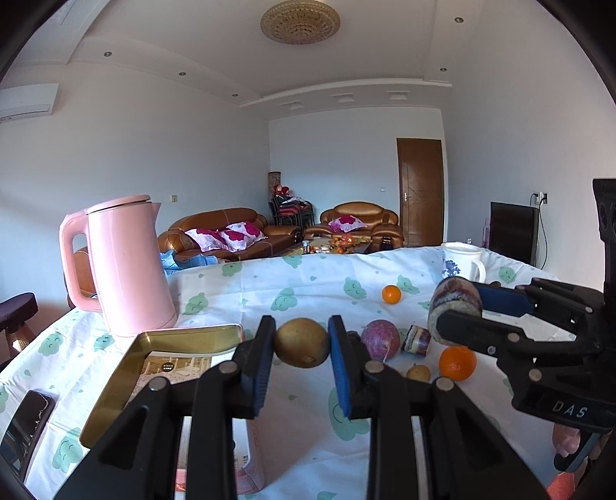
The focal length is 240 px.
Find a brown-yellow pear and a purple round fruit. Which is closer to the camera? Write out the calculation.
Brown-yellow pear: pixel (302, 343), depth ≈ 10.1 cm
Purple round fruit: pixel (380, 340), depth ≈ 24.3 cm
Comparison: 10.1 < 24.3
Answer: brown-yellow pear
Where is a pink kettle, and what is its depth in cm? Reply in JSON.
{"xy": [127, 265], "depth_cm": 28.9}
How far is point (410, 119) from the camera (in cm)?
350.8
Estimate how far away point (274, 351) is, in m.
0.105
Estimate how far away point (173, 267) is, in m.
1.269
